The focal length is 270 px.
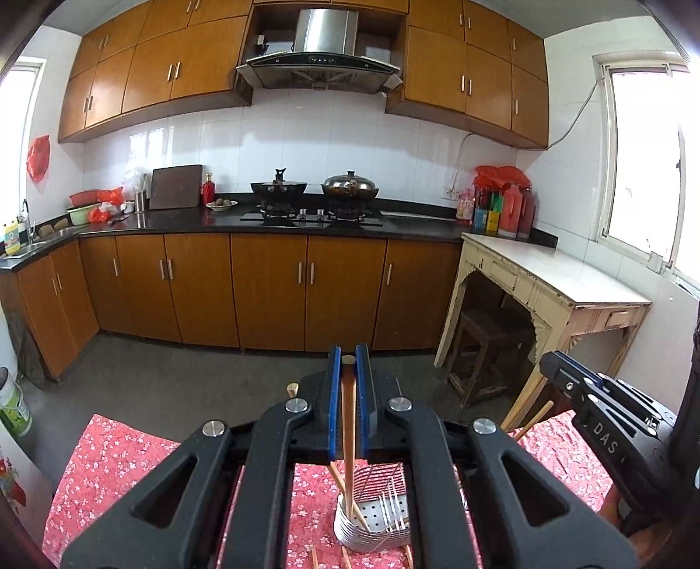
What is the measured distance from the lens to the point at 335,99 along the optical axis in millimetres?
1427

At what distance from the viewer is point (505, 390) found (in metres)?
1.22

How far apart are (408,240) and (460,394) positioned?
2.760 ft

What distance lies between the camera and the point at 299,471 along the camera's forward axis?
31.6cm

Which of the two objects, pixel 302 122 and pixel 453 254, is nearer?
pixel 453 254

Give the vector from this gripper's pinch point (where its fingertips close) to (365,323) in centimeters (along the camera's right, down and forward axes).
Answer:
(8.6, 17.3, 130.6)

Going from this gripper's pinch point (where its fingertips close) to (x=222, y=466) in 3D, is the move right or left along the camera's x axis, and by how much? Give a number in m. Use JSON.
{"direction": "left", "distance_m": 0.034}

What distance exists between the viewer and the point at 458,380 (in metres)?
1.27

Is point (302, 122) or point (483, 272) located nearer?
point (483, 272)

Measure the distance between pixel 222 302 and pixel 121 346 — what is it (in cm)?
86.7

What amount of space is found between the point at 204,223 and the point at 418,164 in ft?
4.49

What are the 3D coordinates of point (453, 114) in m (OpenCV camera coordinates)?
(0.601, -0.988, 1.259)

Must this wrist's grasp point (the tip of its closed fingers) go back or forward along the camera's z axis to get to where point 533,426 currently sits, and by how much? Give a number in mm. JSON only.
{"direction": "forward", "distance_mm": 262}

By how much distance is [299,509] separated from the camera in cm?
25.8

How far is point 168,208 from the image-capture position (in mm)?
1471

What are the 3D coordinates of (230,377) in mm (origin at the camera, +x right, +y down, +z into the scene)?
(-621, 483, 1261)

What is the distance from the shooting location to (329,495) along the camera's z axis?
0.28 meters

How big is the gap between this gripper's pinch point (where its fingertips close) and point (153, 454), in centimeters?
40.4

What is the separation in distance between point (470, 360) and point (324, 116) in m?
1.77

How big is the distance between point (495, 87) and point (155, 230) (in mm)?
2079

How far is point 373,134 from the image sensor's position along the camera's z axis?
1547 mm

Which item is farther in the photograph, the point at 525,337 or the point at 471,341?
the point at 471,341

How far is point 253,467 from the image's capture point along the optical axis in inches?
2.03

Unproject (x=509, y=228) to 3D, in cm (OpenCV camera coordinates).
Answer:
(103.6, -36.2, 150.1)

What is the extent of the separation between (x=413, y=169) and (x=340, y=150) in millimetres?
499
